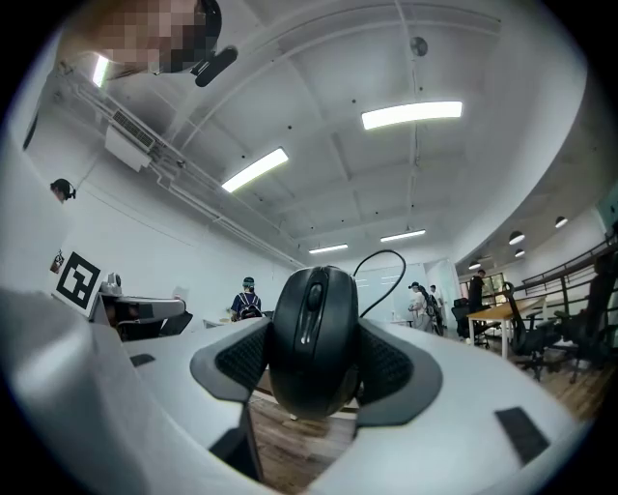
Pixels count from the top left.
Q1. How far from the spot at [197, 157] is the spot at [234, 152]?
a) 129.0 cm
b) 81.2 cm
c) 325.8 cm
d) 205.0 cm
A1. b

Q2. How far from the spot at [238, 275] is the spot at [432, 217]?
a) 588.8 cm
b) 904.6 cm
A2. a

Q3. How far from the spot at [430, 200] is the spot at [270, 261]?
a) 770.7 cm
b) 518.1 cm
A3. b

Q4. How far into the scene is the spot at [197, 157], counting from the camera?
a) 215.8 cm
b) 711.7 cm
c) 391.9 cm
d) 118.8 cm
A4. a

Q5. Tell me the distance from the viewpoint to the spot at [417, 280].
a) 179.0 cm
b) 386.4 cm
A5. b

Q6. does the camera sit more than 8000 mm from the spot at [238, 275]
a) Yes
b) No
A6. b

